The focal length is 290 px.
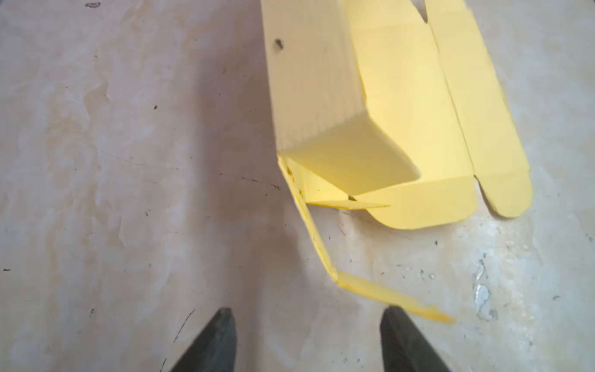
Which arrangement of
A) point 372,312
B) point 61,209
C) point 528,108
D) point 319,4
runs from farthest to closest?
point 61,209 → point 528,108 → point 372,312 → point 319,4

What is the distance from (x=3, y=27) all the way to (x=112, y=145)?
0.880 feet

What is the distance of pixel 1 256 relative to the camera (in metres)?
0.275

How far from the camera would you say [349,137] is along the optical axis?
98 mm

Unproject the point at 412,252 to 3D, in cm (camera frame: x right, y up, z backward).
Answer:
(8.5, -4.5, -21.8)

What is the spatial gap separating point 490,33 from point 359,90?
0.863 feet

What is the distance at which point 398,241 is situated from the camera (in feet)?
0.729

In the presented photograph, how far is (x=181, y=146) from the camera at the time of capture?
279mm

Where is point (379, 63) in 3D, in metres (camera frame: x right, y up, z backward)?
(0.075, 0.105, -0.255)

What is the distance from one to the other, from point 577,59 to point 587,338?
0.696ft

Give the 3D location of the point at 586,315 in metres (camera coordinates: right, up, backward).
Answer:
(0.187, -0.077, -0.190)

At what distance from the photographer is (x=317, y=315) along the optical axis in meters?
0.218

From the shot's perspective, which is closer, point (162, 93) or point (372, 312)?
point (372, 312)

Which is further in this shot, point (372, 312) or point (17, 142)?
point (17, 142)

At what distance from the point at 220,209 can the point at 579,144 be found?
0.293m

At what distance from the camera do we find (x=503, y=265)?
0.676 ft

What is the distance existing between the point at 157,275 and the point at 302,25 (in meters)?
0.218

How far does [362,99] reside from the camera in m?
0.088

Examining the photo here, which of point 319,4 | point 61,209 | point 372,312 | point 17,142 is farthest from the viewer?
point 17,142

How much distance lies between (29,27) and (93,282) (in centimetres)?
33.5

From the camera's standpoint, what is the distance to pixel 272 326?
221 millimetres

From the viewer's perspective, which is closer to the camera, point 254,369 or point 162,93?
point 254,369

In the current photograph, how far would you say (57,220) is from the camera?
27.7 cm
